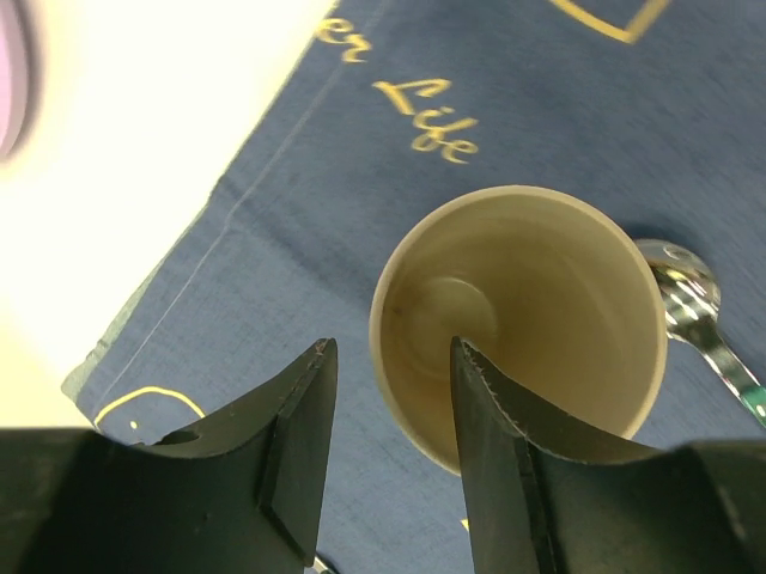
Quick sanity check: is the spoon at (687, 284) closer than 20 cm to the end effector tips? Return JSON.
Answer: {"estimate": true}
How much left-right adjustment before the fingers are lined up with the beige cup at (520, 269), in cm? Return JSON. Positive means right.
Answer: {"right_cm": 5.1}
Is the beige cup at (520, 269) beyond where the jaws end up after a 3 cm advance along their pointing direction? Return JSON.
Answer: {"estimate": true}
